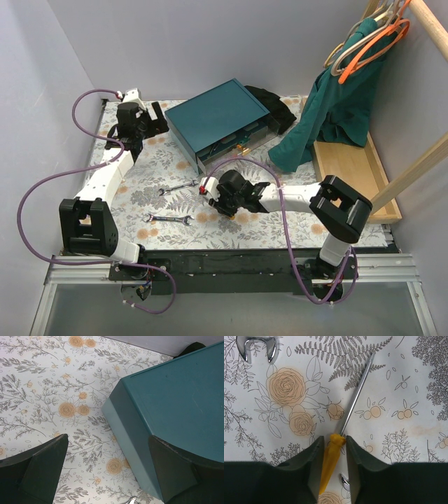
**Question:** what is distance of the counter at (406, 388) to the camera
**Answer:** approx. 14.8 cm

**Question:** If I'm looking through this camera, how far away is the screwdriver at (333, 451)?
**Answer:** approx. 14.7 cm

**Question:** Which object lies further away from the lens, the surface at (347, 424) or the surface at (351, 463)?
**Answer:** the surface at (347, 424)

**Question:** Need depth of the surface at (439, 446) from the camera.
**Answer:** approx. 16.0 cm

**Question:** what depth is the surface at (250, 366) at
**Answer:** approx. 13.9 cm

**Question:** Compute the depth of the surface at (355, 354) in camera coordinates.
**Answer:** approx. 14.1 cm

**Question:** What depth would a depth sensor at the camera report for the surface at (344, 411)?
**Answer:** approx. 14.9 cm

